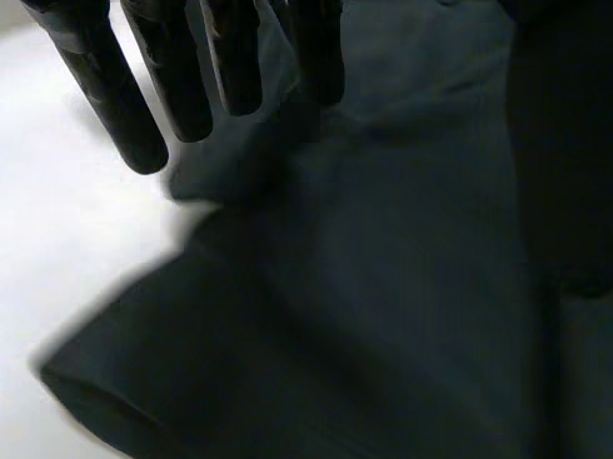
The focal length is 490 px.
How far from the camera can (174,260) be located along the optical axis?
0.917 ft

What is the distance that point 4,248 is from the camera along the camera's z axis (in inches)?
12.09

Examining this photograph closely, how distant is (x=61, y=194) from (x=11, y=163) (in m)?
0.079

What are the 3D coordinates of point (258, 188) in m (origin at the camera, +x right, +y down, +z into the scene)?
(-0.031, -0.026, 0.319)

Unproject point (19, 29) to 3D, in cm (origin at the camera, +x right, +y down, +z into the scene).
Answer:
(-39.6, -27.6, 69.5)

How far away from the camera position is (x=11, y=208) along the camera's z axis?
33.8 cm

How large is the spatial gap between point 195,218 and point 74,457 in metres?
0.145

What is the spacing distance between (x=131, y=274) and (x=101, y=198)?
0.081m

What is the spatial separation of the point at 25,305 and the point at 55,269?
0.027 meters

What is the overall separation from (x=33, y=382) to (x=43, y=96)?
33.2 centimetres

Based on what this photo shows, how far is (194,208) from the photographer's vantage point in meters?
0.312

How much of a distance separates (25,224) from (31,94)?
0.738ft

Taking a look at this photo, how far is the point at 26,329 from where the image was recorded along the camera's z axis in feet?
0.857

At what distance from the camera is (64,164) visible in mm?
371

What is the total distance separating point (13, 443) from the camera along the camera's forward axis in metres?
0.219

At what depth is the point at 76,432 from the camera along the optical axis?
0.220 m

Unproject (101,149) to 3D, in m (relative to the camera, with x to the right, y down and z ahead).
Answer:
(-0.155, -0.061, 0.379)

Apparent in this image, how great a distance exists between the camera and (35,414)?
0.228 meters
